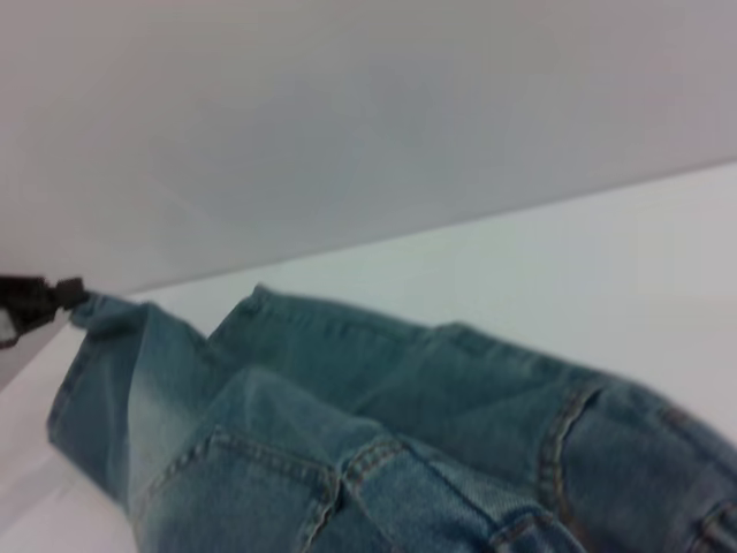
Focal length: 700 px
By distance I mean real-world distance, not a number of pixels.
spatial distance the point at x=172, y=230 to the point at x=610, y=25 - 45.7 cm
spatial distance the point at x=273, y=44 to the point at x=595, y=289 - 25.0 cm
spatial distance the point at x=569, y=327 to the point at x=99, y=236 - 55.1 cm
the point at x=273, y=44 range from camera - 44.6 cm
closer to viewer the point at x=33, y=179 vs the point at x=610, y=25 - The point at x=610, y=25
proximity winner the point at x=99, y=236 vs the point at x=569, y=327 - The point at x=569, y=327
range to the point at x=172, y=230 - 67.3 cm
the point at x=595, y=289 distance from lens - 37.5 cm
